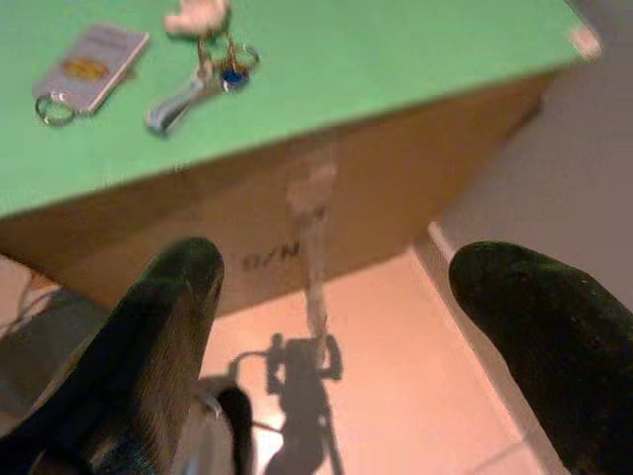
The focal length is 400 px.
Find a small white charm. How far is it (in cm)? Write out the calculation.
Position in the image: (197, 16)
Opposite edges: (164, 18), (226, 18)
Apparent size = 226 - 164 = 62 px
Actual size ≈ 4.2 cm
Distance = focal length · actual size / apparent size = 400 · 4.2 / 62 = 27.1 cm
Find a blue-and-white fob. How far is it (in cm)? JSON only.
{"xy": [193, 93], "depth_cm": 25.8}
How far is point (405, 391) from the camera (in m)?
0.680
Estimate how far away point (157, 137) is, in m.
0.248
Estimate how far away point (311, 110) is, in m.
0.261
